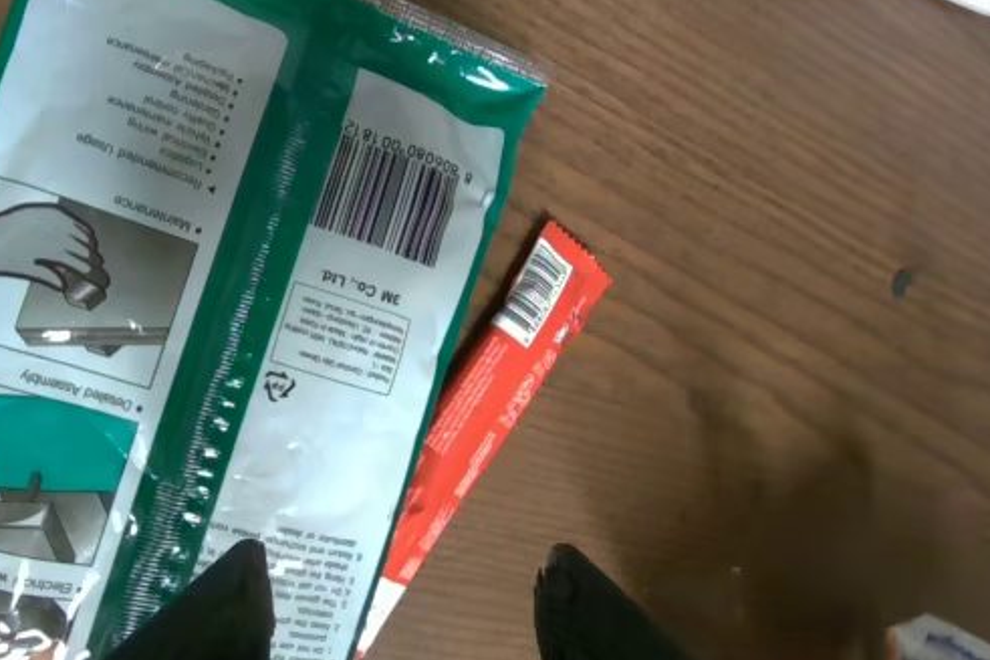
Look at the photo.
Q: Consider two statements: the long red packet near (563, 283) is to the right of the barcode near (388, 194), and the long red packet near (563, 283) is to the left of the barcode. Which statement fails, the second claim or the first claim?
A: the second claim
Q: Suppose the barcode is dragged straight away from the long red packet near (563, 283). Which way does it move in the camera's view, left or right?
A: left
